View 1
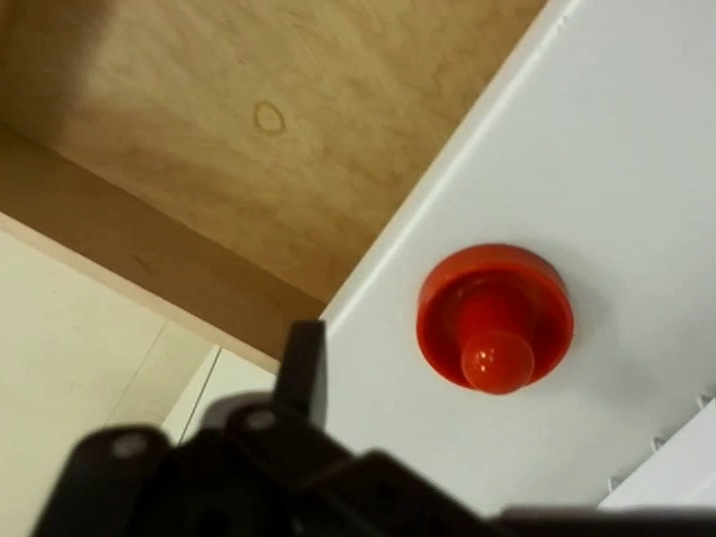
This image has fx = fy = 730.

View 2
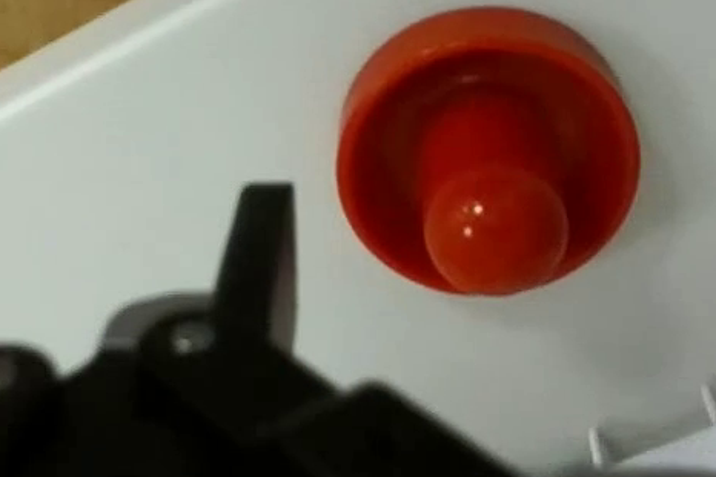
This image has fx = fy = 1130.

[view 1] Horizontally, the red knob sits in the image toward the right.
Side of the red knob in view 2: right.
